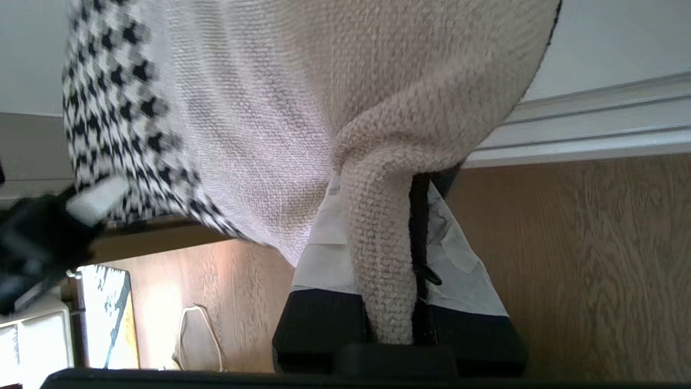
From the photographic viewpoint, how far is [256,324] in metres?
1.408

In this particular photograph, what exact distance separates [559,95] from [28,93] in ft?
2.448

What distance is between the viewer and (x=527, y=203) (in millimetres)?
642

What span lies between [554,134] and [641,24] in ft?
0.567

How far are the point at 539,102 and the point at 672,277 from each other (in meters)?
0.319

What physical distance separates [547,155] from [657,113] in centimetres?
14.2

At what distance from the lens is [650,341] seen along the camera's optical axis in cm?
52.1

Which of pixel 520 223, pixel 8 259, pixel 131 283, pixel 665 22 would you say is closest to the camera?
pixel 8 259

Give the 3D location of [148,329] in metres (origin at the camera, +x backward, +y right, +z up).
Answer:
(-2.439, -1.418, -0.958)

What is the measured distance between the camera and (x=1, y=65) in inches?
16.64

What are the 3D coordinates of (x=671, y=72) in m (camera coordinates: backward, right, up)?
(-0.452, 0.425, 0.160)

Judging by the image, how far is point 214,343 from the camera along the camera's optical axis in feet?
5.533

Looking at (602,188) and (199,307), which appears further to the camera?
(199,307)

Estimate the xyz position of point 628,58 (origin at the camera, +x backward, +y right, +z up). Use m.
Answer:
(-0.479, 0.391, 0.190)

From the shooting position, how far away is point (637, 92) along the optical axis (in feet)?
1.564

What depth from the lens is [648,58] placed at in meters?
0.466

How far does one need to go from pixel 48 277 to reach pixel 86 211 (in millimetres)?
62

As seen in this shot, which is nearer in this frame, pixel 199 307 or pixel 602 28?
pixel 602 28

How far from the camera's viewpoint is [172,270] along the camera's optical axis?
6.775 feet

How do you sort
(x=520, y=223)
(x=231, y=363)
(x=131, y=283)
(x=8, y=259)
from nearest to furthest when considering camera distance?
(x=8, y=259), (x=520, y=223), (x=231, y=363), (x=131, y=283)

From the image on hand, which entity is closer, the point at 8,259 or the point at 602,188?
the point at 8,259

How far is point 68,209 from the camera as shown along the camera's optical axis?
0.312 m

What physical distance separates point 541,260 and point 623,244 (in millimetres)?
124
